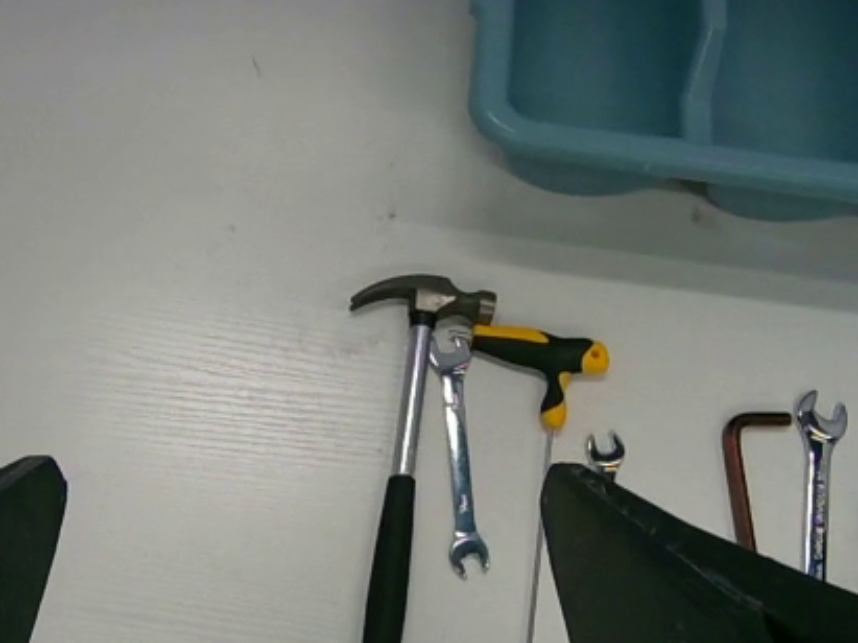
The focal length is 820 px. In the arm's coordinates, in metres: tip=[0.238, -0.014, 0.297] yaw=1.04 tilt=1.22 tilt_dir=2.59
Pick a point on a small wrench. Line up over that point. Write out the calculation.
Small wrench: at (460, 458)
Where the gripper would land: (287, 600)
Offset right in the picture ~ 0.092 m
Offset up in the picture ~ 0.075 m
Picture right, in the arm's axes = (cos(yaw), sin(yaw)) = (cos(1.04), sin(1.04)) = (0.506, 0.862)
Picture up, in the arm's axes = (-sin(yaw), cos(yaw)) = (-0.862, 0.506)
Move = offset right * picture right + offset up * picture up = 0.092 * (0.506, 0.862) + 0.075 * (-0.862, 0.506) = (-0.018, 0.117) m
New position = tip + move = (0.238, -0.014) + (-0.018, 0.117) = (0.220, 0.103) m
Distance to move = sqrt((-0.018)**2 + 0.117**2) = 0.118 m
Lined up already (within 0.02 m)? 0.118 >= 0.02, so no
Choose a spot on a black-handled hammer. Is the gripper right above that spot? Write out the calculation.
Black-handled hammer: at (393, 562)
Where the gripper would land: (287, 600)
Offset right in the picture ~ 0.054 m
Offset up in the picture ~ 0.019 m
Picture right, in the arm's axes = (cos(yaw), sin(yaw)) = (cos(1.04), sin(1.04)) = (0.506, 0.862)
Picture up, in the arm's axes = (-sin(yaw), cos(yaw)) = (-0.862, 0.506)
Move = offset right * picture right + offset up * picture up = 0.054 * (0.506, 0.862) + 0.019 * (-0.862, 0.506) = (0.011, 0.056) m
New position = tip + move = (0.238, -0.014) + (0.011, 0.056) = (0.249, 0.042) m
Distance to move = sqrt(0.011**2 + 0.056**2) = 0.057 m
Lined up (within 0.02 m)? 0.057 >= 0.02, so no
